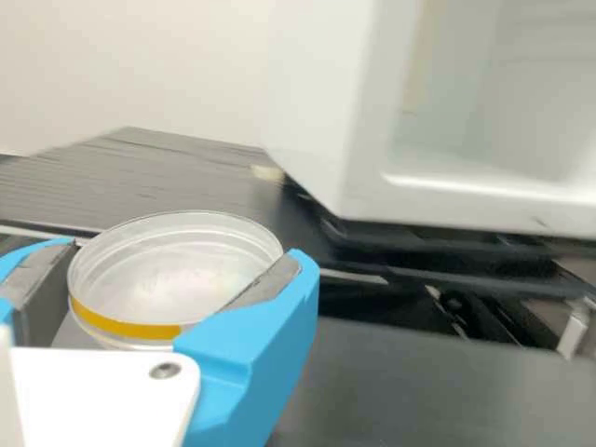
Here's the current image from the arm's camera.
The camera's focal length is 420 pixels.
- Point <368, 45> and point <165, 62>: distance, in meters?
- 0.76 m
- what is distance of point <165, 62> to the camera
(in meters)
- 0.94 m
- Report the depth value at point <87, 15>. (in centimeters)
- 90 cm
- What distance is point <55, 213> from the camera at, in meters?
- 0.37 m
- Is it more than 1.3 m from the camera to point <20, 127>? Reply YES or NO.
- NO
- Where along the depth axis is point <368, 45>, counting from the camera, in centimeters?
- 30 cm
